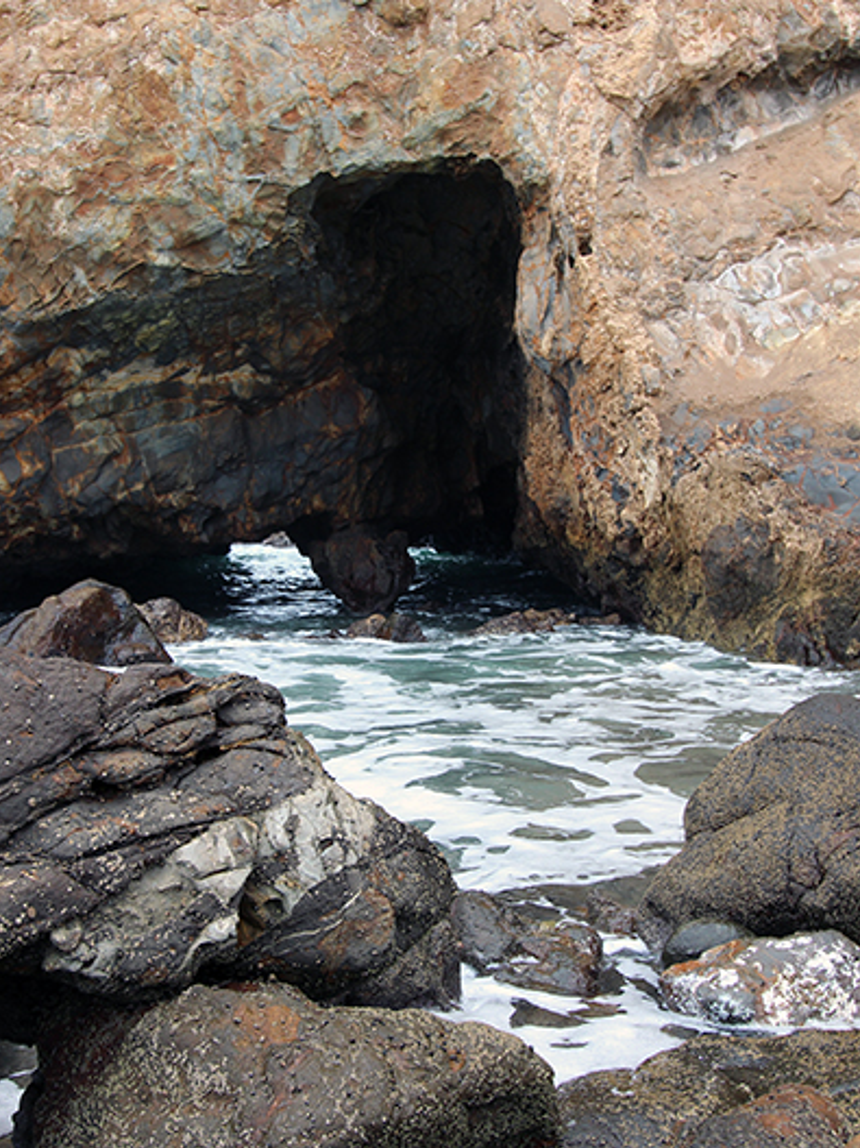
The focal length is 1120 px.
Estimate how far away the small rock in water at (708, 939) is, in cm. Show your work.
Opposite edges: (662, 961), (743, 927)
True size ≈ 24.9 cm
Apparent size = sqrt((743 - 662)^2 + (961 - 927)^2) = 88 px
Depth = focal length * true size / apparent size = 1120 * 24.9 / 88 = 316.9 cm
